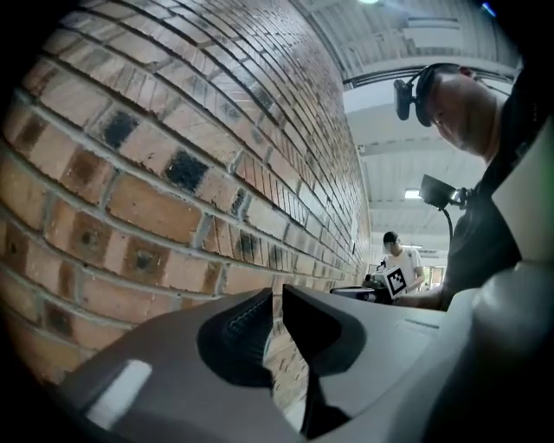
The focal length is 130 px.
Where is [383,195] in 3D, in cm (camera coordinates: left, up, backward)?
(-228.9, 51.4, -231.8)

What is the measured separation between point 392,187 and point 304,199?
9.243 feet

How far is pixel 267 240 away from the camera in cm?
25.5

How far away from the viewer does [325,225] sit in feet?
1.606

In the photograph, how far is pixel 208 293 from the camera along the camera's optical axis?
0.166 meters

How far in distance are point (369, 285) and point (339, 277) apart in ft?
1.574

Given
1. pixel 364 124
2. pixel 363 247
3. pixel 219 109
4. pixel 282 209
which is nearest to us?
pixel 219 109

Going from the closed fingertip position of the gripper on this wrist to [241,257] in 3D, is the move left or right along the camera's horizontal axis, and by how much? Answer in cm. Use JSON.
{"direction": "left", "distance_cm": 6.5}

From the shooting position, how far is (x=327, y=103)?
1.898ft

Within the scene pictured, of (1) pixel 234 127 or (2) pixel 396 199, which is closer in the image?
(1) pixel 234 127

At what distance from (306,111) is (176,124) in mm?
441

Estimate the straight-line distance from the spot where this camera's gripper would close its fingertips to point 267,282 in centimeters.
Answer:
16.8

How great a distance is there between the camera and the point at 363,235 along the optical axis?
1607 millimetres

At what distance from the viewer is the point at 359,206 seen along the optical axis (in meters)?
1.244

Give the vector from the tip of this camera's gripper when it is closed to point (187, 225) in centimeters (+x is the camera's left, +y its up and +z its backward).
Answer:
(12.1, 4.6, -3.8)

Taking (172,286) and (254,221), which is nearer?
(172,286)

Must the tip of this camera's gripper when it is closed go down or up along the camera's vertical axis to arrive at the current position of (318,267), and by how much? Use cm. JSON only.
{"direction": "down", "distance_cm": 12.2}

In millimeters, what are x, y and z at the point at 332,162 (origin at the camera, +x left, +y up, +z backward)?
(-269, 274, -560)

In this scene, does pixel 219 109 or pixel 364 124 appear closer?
pixel 219 109

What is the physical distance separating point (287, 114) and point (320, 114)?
30.9cm

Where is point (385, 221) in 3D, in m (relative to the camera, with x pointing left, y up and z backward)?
(-3.137, -0.057, -3.102)

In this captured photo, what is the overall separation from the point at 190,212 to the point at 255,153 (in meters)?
0.155

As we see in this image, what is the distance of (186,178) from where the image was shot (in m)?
0.144

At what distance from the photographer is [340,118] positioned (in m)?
0.774

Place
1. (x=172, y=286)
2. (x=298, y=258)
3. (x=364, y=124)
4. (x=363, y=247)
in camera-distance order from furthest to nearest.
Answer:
(x=363, y=247), (x=364, y=124), (x=298, y=258), (x=172, y=286)

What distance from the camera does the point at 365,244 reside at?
2.016m

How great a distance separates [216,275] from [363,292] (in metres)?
0.316
